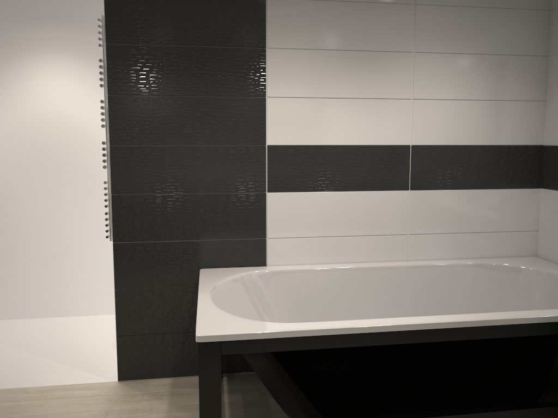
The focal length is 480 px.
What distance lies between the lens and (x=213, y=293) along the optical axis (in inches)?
97.0

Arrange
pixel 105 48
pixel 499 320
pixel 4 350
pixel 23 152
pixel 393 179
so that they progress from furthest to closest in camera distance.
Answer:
pixel 23 152 → pixel 4 350 → pixel 393 179 → pixel 105 48 → pixel 499 320

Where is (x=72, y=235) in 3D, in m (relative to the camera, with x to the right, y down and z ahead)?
(-1.67, 0.35, 3.90)

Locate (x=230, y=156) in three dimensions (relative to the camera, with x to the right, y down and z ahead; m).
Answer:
(-0.28, -0.21, 2.83)

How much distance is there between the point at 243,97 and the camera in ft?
9.21

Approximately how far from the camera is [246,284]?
9.05ft

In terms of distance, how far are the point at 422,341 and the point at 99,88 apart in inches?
120

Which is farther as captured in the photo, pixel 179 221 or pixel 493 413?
pixel 179 221

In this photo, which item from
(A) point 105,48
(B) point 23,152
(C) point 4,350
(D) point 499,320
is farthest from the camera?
(B) point 23,152

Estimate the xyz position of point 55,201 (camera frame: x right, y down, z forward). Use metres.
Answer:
(-1.78, 0.06, 3.85)

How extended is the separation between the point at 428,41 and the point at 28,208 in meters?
3.20

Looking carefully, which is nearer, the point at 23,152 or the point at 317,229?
the point at 317,229

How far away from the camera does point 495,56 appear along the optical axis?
9.83 feet

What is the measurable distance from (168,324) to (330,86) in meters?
1.72

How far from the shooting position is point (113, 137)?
2.72 m

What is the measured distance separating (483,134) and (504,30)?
25.6 inches

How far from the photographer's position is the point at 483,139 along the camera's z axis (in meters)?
3.04

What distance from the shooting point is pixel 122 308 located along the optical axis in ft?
9.29

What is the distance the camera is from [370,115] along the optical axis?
2923 millimetres

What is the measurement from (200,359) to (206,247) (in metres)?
1.02

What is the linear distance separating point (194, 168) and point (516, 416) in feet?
6.65

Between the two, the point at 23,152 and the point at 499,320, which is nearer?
the point at 499,320

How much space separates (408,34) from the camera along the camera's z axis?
2.90 meters
